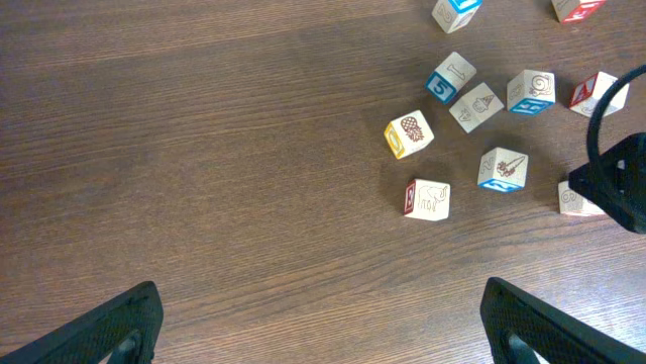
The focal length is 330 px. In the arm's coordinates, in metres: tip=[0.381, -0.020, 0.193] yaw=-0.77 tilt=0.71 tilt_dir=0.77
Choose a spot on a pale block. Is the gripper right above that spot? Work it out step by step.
Pale block: pixel (427, 203)
Going straight down, the gripper lands at: (316, 277)
Error right in the image ~ 0.093 m
Error up in the image ~ 0.062 m
Image right, in the arm's axes = (cos(yaw), sin(yaw)) = (cos(-0.77), sin(-0.77)) = (0.718, -0.696)
Image up, in the arm's axes = (-sin(yaw), cos(yaw)) = (0.696, 0.718)
Move = error right * image right + error up * image up = 0.093 * (0.718, -0.696) + 0.062 * (0.696, 0.718) = (0.110, -0.020) m
Target = tip + move = (0.381, -0.020) + (0.110, -0.020) = (0.491, -0.040) m
Length of the move = sqrt(0.110**2 + (-0.020)**2) = 0.112 m
Lined up (within 0.02 m)? 0.112 >= 0.02, so no
